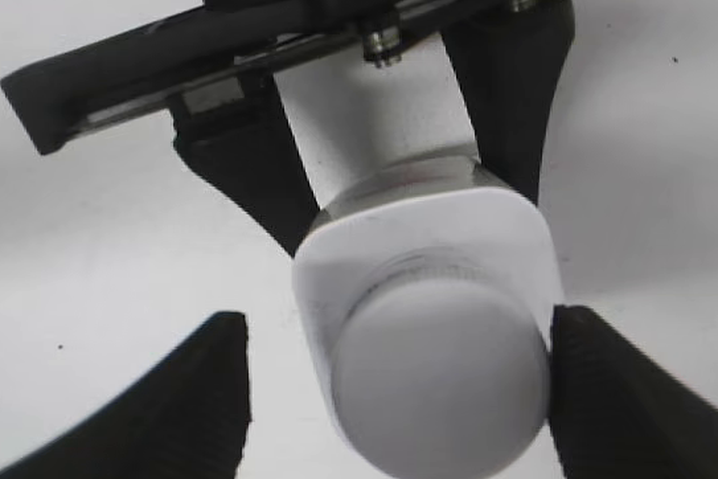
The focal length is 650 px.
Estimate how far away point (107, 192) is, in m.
0.241
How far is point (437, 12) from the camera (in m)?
0.150
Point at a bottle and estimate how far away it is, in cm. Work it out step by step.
Location: (423, 240)
Opposite edges: (312, 358), (561, 287)
Apparent size = sqrt((561 - 312)^2 + (358 - 287)^2) = 259 px
Actual size ≈ 5.5 cm
Distance = focal length * actual size / apparent size = 650 * 5.5 / 259 = 13.8 cm
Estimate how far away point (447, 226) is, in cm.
13.2
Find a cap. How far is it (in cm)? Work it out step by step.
Location: (437, 385)
Opposite edges: (332, 387), (547, 367)
Apparent size = sqrt((547 - 332)^2 + (387 - 367)^2) = 216 px
Actual size ≈ 3.7 cm
Distance = focal length * actual size / apparent size = 650 * 3.7 / 216 = 11.1 cm
